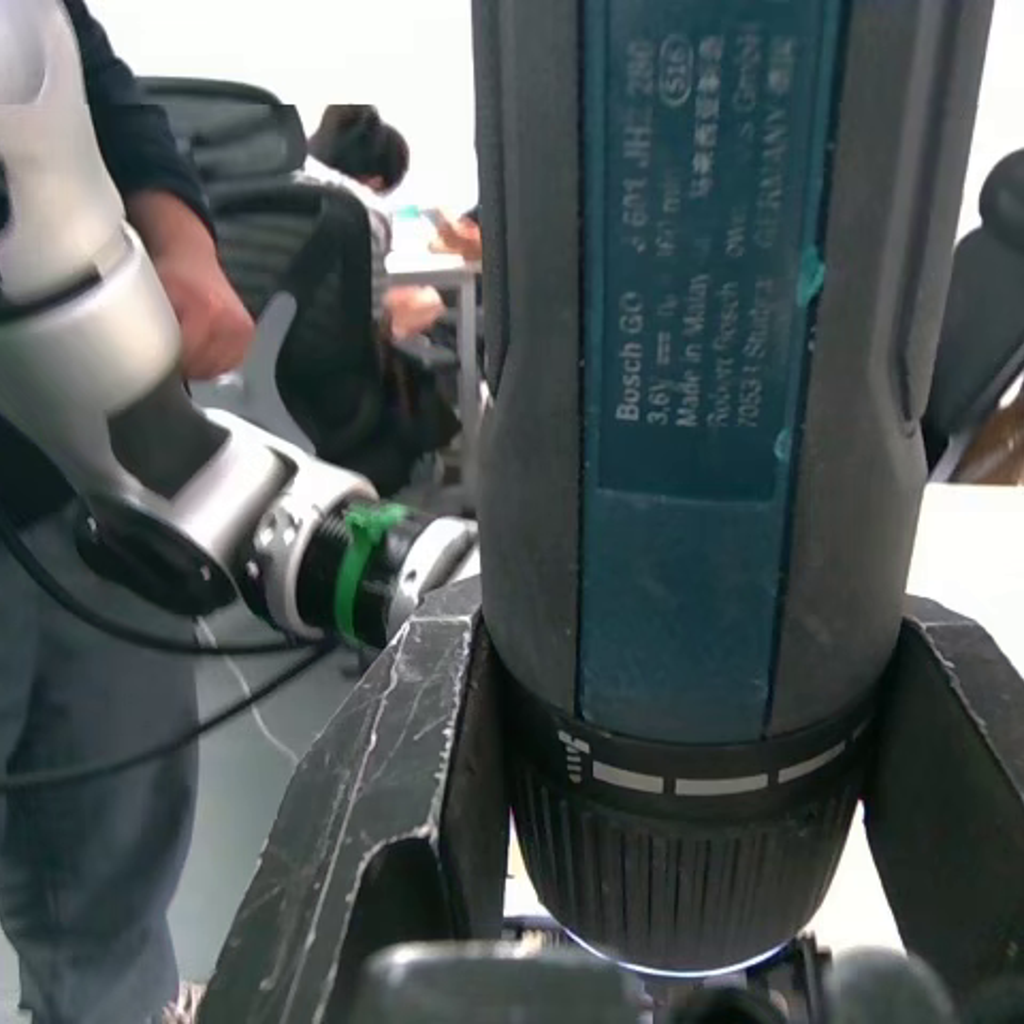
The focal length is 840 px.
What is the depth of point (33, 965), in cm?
77.7
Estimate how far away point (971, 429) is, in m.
1.205
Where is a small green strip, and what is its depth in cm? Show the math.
Pixel: (370, 523)
Edge pixels: (336, 624), (380, 504)
Span in the image = sqrt((380 - 336)**2 + (624 - 504)**2) = 128 px
Actual span ~ 4.9 cm
Distance = focal length * actual span / span in the image = 840 * 4.9 / 128 = 32.2 cm
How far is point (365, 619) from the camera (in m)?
0.315
